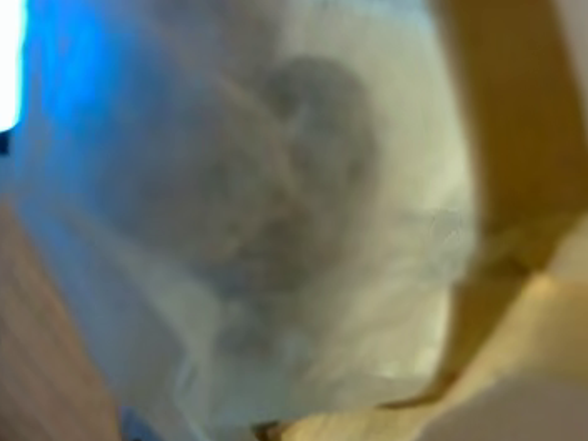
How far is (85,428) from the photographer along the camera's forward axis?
22.3 cm

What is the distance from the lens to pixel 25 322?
0.674 feet

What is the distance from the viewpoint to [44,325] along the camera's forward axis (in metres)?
0.213

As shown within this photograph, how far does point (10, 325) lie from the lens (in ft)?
0.654
